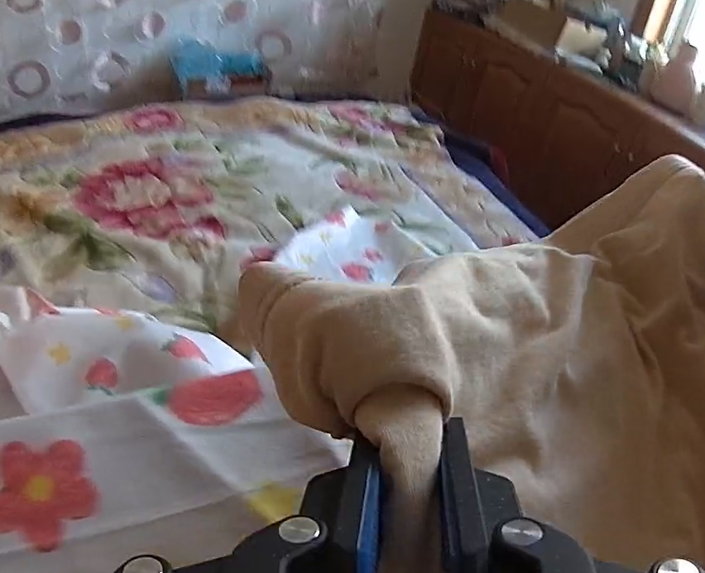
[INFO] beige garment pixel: (590, 349)
